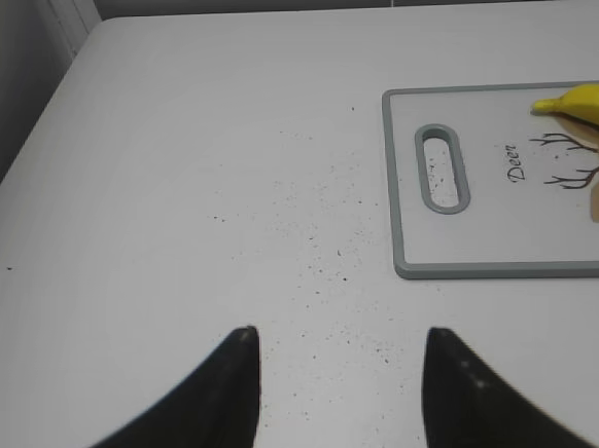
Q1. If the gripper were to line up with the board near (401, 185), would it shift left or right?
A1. right

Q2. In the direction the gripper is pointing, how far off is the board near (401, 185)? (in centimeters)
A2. 33.5cm

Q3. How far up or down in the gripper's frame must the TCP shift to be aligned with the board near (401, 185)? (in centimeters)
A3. down by 4.6cm

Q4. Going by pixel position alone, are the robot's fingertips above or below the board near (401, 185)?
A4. below

